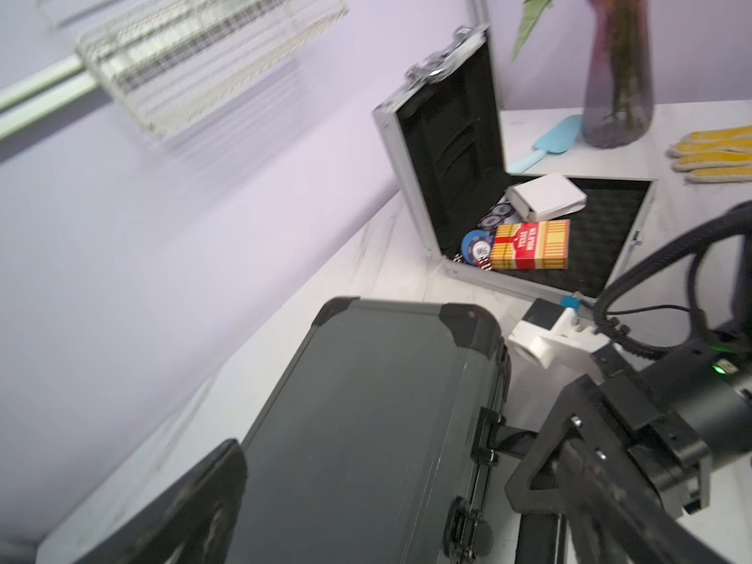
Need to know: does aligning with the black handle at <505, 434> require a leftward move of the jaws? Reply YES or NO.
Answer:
NO.
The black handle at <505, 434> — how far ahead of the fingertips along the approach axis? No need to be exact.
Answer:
4 in.
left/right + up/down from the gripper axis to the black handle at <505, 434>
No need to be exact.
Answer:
Right: 3 in, down: 5 in.
